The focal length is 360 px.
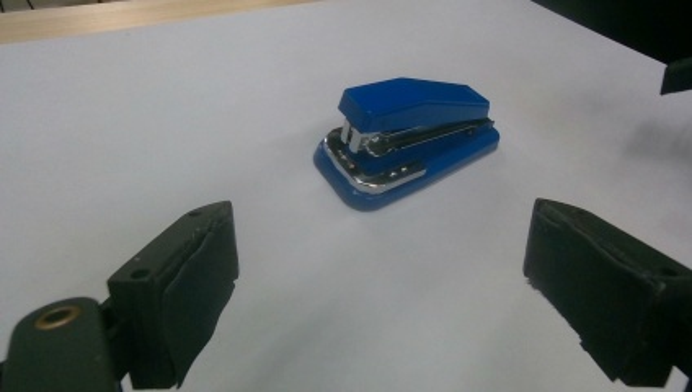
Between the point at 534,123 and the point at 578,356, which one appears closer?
the point at 578,356

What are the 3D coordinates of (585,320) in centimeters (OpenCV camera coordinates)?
(5.0, 2.6, 7.4)

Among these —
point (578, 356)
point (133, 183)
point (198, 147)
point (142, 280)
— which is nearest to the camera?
point (142, 280)

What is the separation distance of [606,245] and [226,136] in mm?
209

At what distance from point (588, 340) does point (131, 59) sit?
31.3 centimetres

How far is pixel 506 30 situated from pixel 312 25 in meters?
0.234

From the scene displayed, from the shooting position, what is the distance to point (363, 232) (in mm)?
195

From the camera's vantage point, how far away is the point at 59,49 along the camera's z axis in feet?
0.840

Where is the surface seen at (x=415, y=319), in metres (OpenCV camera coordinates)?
(0.033, 0.058, 0.167)

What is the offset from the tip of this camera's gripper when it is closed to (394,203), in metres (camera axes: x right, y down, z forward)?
(0.019, -0.003, 0.099)

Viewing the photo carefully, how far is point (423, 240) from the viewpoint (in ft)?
0.650

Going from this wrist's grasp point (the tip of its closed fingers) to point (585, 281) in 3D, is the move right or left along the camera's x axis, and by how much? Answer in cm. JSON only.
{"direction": "right", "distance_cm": 4.0}

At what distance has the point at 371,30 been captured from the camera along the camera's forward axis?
1.180ft

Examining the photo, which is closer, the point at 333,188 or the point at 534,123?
the point at 333,188

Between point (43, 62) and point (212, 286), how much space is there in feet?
0.879

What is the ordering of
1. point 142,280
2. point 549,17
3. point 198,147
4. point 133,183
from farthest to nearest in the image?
1. point 549,17
2. point 198,147
3. point 133,183
4. point 142,280

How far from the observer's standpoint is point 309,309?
0.532 ft

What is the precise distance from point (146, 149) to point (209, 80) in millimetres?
81

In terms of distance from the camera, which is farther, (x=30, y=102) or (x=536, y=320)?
(x=30, y=102)

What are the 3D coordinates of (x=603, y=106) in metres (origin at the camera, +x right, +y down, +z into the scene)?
(0.242, -0.084, 0.331)

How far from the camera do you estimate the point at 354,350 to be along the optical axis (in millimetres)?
153

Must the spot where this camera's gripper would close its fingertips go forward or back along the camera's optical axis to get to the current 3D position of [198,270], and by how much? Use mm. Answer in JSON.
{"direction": "back", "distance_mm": 38}

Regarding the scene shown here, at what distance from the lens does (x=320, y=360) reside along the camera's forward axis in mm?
149

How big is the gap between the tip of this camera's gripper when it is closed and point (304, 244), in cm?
7.9

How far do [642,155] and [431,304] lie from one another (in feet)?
0.806

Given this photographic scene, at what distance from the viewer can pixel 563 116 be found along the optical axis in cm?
30.9

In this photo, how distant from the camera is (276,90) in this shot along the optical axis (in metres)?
0.267
